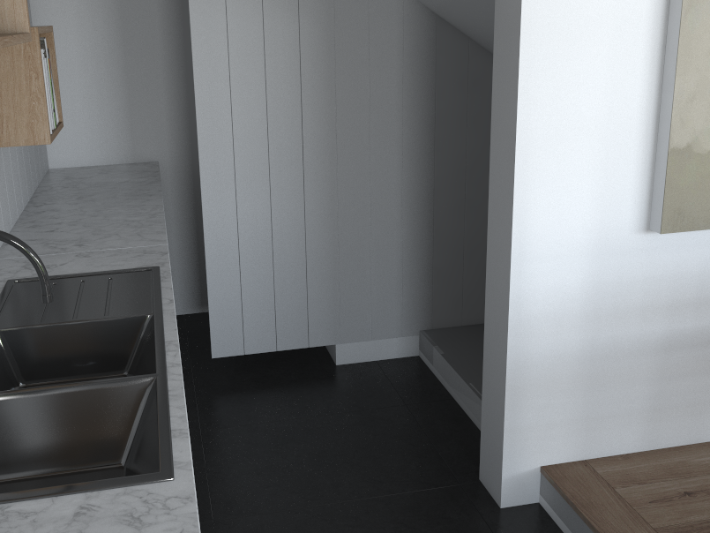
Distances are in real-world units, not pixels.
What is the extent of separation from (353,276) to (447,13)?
4.07 feet

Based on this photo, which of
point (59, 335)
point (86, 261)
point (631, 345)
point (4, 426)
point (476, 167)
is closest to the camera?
point (4, 426)

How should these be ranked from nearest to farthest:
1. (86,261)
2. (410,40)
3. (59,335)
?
(59,335), (86,261), (410,40)

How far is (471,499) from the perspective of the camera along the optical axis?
2774mm

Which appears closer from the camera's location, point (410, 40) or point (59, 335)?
point (59, 335)

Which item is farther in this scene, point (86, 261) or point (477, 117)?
point (477, 117)

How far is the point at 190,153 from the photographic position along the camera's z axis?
163 inches

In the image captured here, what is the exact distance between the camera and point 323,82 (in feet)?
10.9

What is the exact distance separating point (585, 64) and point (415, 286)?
5.37ft

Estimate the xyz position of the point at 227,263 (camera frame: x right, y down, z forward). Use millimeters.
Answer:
(-570, -14, 3472)

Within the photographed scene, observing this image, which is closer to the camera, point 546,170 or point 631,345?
point 546,170

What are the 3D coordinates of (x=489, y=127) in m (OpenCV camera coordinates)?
(0.61, -0.64, 3.60)

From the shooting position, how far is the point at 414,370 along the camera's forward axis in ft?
12.2

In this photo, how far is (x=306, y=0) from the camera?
3209 mm

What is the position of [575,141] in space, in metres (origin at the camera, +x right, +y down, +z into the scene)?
(0.66, -0.38, 2.38)

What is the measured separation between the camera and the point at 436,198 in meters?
3.64

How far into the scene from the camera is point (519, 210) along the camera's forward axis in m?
2.40

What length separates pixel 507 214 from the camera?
244 centimetres

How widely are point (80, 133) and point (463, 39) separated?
2002 mm

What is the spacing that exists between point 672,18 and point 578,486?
1.47 metres

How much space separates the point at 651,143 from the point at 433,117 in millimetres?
1235

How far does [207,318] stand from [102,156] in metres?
1.06

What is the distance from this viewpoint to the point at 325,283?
11.9 feet
